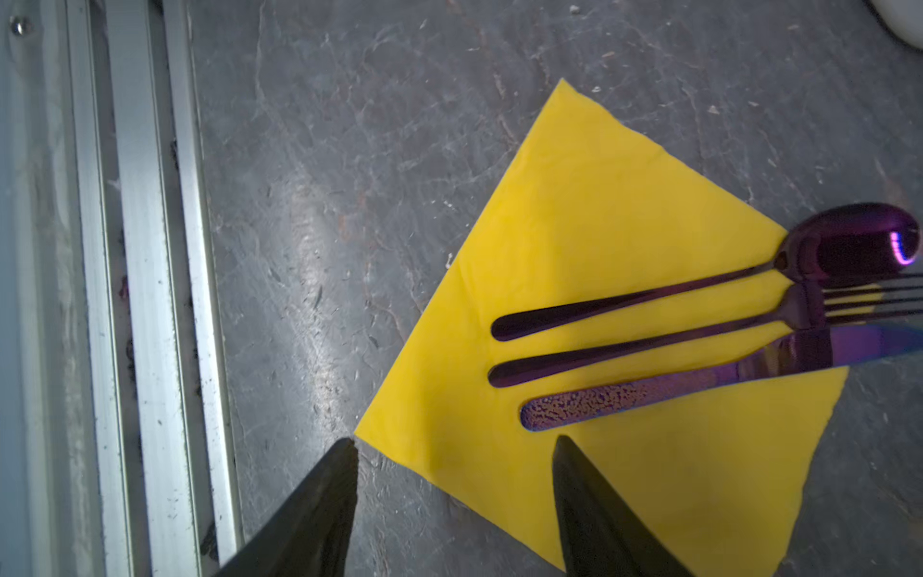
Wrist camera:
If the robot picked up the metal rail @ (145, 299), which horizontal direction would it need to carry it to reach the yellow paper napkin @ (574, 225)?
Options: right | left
right

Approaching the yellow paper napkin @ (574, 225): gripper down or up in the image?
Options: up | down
up

